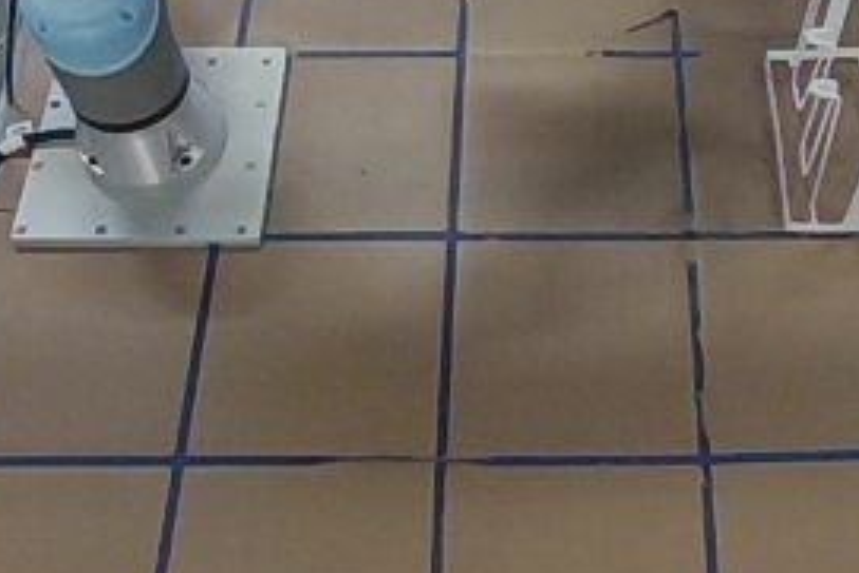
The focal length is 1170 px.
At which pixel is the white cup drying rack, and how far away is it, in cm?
(851, 134), 123.6 cm
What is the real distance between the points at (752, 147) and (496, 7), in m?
0.34
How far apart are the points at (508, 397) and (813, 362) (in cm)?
29.1
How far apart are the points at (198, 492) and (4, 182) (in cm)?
42.0
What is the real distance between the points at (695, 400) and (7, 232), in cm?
71.1
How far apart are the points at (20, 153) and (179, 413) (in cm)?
35.8
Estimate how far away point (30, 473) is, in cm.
106.1
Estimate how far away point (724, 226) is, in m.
1.19
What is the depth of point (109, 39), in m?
1.02
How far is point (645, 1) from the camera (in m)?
1.34
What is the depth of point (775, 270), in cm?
116.3
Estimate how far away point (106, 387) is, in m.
1.10
